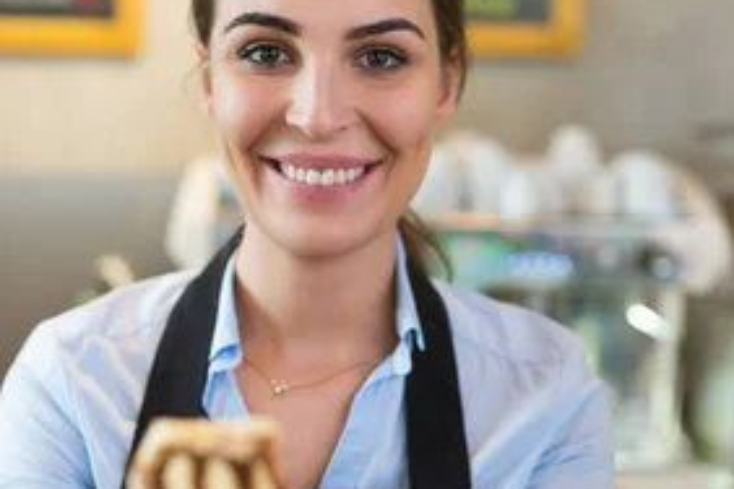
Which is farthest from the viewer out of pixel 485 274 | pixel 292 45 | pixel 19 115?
pixel 19 115

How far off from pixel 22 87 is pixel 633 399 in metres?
1.13

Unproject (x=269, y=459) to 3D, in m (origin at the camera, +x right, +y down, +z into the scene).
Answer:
(-0.05, 0.12, 0.82)

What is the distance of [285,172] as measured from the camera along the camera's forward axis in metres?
0.88

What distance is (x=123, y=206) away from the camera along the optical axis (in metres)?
2.49

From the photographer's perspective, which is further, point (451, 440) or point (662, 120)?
point (662, 120)

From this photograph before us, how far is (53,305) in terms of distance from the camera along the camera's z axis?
8.17ft

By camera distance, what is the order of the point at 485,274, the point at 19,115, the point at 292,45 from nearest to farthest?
the point at 292,45 < the point at 485,274 < the point at 19,115

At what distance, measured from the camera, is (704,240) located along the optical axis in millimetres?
2082

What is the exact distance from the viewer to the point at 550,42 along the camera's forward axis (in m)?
2.52

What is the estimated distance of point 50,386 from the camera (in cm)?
98

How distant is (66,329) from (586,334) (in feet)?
3.97

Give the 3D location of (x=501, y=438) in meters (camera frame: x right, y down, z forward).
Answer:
(0.09, 0.13, 1.00)

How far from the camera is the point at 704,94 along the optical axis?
100 inches

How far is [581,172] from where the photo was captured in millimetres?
2170

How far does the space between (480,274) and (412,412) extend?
3.40 ft

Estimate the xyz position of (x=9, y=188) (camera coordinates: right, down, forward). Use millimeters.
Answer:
(-600, -94, 2483)

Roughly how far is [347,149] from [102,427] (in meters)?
0.27

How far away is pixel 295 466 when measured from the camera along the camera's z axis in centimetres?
99

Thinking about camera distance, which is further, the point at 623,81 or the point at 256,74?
the point at 623,81

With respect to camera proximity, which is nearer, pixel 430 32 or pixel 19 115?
pixel 430 32

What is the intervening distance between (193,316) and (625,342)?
1.21 m

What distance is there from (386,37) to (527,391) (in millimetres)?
284
